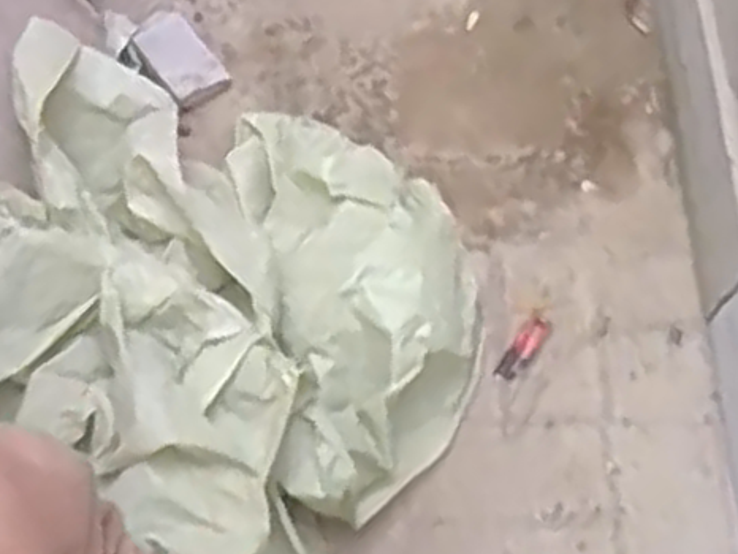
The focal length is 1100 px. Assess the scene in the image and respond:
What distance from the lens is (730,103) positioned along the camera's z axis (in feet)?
3.630

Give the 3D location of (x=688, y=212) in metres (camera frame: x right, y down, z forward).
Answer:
(0.346, -0.070, 1.205)

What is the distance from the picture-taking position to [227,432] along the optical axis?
0.950m

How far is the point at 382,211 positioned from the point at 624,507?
0.379 m

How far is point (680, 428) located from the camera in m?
1.134

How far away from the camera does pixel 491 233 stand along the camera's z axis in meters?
1.223

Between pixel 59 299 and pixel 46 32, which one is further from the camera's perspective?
pixel 46 32

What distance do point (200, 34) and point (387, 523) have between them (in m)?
0.624

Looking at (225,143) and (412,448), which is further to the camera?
(225,143)

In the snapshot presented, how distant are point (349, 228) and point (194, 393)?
252 millimetres

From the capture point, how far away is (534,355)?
115.4cm

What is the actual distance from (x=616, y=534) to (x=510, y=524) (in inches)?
4.11

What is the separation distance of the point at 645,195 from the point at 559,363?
0.736 feet

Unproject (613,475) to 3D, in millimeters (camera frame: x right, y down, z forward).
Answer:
(244, 199, 1109)

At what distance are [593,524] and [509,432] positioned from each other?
0.391 ft

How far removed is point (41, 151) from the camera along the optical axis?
1035mm

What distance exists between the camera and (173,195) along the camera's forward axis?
39.11 inches

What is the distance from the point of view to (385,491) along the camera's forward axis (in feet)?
3.446

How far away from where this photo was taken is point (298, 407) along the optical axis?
966mm

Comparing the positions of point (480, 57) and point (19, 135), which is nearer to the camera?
point (19, 135)

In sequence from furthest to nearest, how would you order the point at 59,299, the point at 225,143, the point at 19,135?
1. the point at 225,143
2. the point at 19,135
3. the point at 59,299

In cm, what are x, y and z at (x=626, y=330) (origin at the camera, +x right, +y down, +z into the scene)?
(27.1, 5.6, 116.9)

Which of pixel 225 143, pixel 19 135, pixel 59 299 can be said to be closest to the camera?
pixel 59 299
